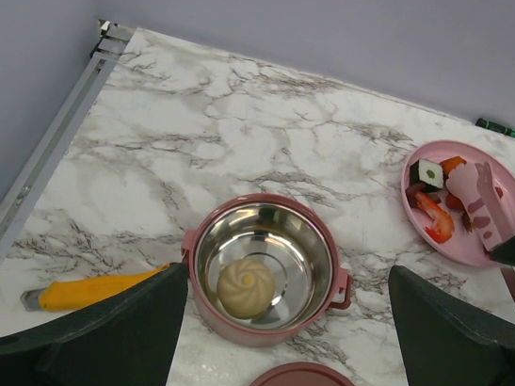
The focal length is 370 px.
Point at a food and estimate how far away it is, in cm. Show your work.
Pixel: (246, 281)
Edge pixels: (238, 318), (252, 260)
Span in the image = √((252 − 238)² + (318 − 260)²) = 60 px
Actual span ≈ 5.9 cm
Distance = focal length × actual span / span in the image = 370 × 5.9 / 60 = 36.4 cm
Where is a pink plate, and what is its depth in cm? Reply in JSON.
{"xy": [463, 249], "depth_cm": 48.9}
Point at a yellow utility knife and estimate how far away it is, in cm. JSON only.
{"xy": [63, 296], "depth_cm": 34.4}
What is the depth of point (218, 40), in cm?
55.9
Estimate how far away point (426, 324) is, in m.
0.11
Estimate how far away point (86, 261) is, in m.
0.38
